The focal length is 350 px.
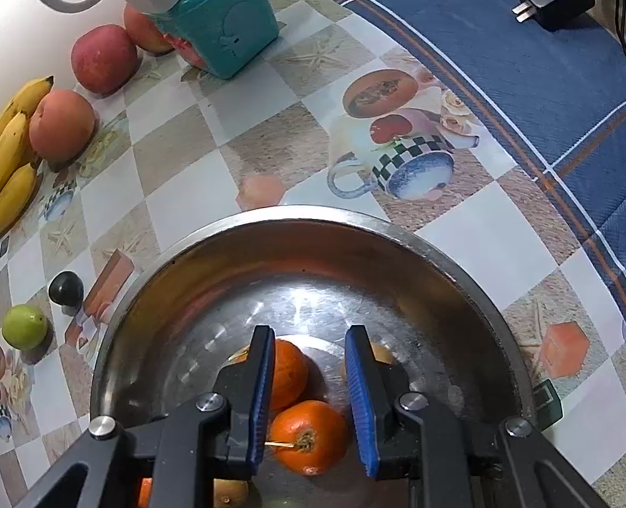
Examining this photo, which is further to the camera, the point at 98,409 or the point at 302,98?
the point at 302,98

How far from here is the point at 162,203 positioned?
23.4 centimetres

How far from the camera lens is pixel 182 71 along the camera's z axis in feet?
0.92

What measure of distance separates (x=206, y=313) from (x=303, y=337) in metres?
0.06

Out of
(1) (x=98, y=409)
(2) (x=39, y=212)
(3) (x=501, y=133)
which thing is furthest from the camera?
(2) (x=39, y=212)

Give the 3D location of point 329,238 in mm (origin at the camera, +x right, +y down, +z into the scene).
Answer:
(8, -8, 171)

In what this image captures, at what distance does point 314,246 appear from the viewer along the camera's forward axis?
0.18 meters

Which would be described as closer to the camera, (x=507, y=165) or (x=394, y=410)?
(x=394, y=410)

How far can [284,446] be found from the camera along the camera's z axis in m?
0.14

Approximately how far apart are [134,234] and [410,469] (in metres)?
0.24

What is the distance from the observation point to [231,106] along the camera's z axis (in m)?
0.25

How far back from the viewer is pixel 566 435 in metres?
0.13

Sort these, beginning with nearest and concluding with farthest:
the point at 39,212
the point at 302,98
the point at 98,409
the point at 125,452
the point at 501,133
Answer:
1. the point at 125,452
2. the point at 98,409
3. the point at 501,133
4. the point at 302,98
5. the point at 39,212

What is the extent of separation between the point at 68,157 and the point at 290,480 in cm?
33.8

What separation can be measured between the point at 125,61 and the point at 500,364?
39.6 centimetres

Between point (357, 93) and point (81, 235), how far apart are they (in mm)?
249

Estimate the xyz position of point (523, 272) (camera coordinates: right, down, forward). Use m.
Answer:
(0.114, 0.010, 0.165)

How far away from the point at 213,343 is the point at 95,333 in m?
0.11

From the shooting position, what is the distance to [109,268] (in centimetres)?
23.4

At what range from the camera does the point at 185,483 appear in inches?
2.08

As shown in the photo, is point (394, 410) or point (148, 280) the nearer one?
point (394, 410)

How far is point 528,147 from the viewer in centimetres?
18.3

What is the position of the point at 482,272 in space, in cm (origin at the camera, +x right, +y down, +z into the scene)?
(9.0, 1.0, 17.2)
